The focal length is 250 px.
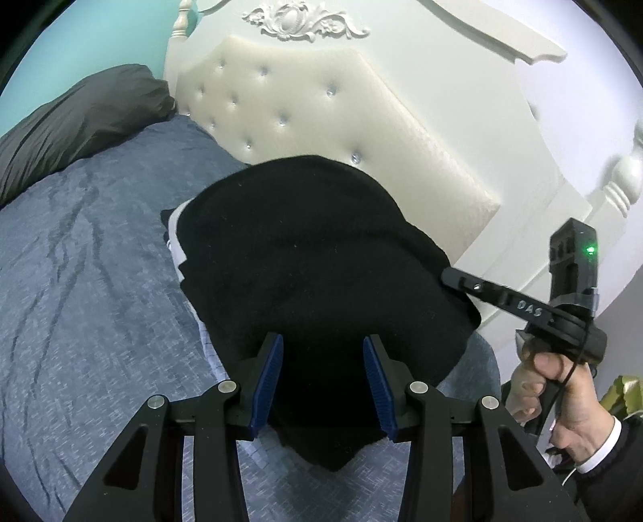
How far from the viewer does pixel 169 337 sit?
0.936 ft

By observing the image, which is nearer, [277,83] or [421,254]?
[421,254]

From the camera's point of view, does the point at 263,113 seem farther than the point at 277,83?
Yes

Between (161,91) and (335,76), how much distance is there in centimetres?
67.2

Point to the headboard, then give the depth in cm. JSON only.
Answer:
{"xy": [322, 107], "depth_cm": 41.2}

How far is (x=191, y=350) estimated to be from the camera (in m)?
0.284

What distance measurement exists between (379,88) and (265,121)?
0.976 ft

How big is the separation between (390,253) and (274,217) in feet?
0.344

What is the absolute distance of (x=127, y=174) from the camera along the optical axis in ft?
1.562

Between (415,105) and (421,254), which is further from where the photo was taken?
(415,105)

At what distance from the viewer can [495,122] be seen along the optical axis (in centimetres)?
25.7

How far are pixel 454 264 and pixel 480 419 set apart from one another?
422mm

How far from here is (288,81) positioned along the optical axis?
417 mm

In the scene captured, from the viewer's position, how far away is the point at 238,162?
0.607m

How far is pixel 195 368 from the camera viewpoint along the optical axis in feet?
0.886

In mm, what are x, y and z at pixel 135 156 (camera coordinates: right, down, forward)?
(-559, -338, 527)

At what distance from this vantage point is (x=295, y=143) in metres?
0.492

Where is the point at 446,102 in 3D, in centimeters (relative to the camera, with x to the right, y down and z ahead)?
(20.1, -26.5, 29.0)
